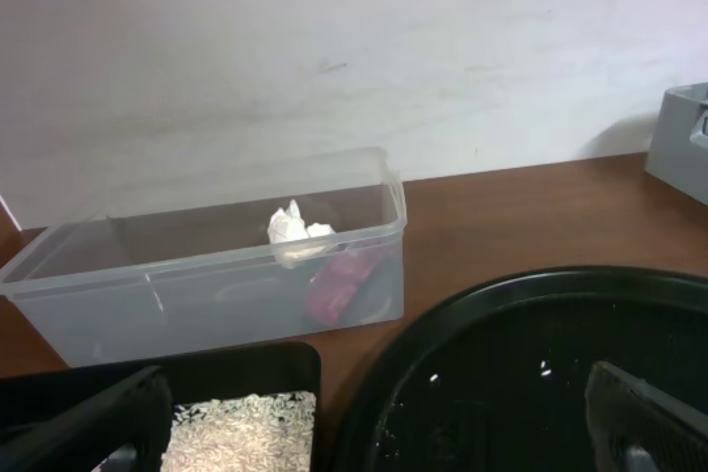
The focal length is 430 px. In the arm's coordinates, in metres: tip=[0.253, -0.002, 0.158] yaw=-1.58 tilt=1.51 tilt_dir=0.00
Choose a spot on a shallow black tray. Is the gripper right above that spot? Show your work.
Shallow black tray: pixel (463, 407)
Where the gripper would land: below the image
Offset right in the image ≈ 0.035 m
Offset up in the image ≈ 0.124 m
Image right, in the arm's axes = (cos(yaw), sin(yaw)) = (cos(-1.58), sin(-1.58)) = (-0.009, -1.000)
Image up, in the arm's axes = (-sin(yaw), cos(yaw)) = (1.000, -0.009)
Move = offset right · image right + offset up · image up = 0.035 · (-0.009, -1.000) + 0.124 · (1.000, -0.009) = (0.124, -0.036) m
New position = tip + move = (0.253, -0.002) + (0.124, -0.036) = (0.377, -0.038) m
Length of the move = √(0.124² + (-0.036)²) = 0.129 m
Lined up (within 0.02 m)? 0.129 ≥ 0.02, so no
